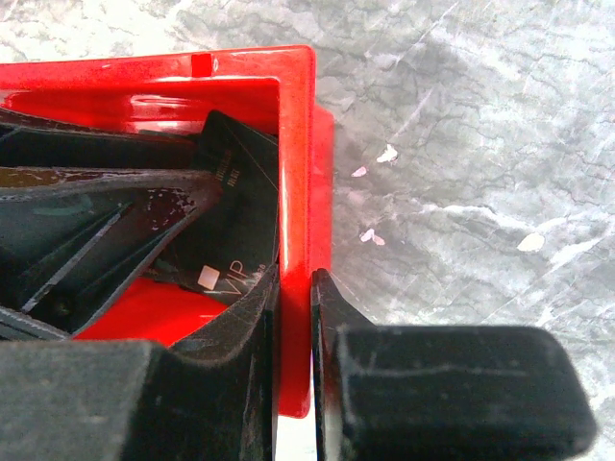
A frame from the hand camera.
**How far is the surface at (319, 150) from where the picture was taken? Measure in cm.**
17.2 cm.

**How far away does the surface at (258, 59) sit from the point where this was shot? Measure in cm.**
11.0 cm.

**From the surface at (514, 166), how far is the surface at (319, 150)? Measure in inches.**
3.5 in.

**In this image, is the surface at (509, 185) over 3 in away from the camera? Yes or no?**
Yes.

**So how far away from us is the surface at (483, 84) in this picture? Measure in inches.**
6.6 in.

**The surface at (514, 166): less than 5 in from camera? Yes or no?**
No.

